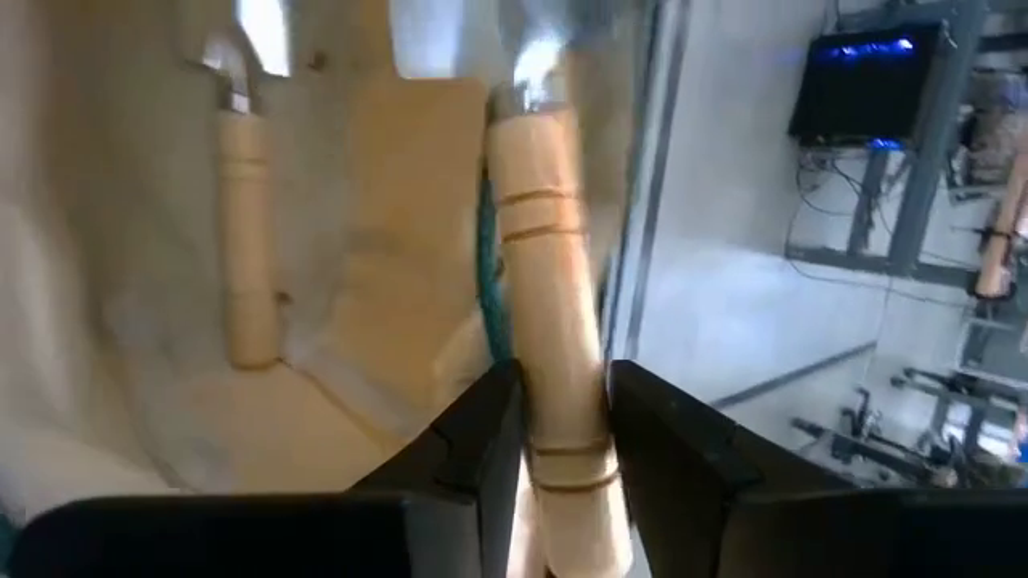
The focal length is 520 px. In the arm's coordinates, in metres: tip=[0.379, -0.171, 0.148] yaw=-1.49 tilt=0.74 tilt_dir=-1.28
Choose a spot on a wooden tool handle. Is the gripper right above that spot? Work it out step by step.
Wooden tool handle: at (548, 305)
Going straight down, the gripper lands at: (316, 277)
Error right in the image ~ -0.011 m, after correcting for the viewing angle (in raw pixels, the point is right of the landing spot)
Error up in the image ~ 0.018 m, after correcting for the viewing angle (in raw pixels, the point is below the landing spot)
Image right, in the arm's axes = (cos(yaw), sin(yaw)) = (cos(-1.49), sin(-1.49)) = (0.081, -0.997)
Image up, in the arm's axes = (-sin(yaw), cos(yaw)) = (0.997, 0.081)
Move = error right * image right + error up * image up = -0.011 * (0.081, -0.997) + 0.018 * (0.997, 0.081) = (0.017, 0.012) m
New position = tip + move = (0.379, -0.171) + (0.017, 0.012) = (0.396, -0.159) m
Length of the move = sqrt(0.017**2 + 0.012**2) = 0.021 m
Lined up (within 0.02 m)? 0.021 >= 0.02, so no
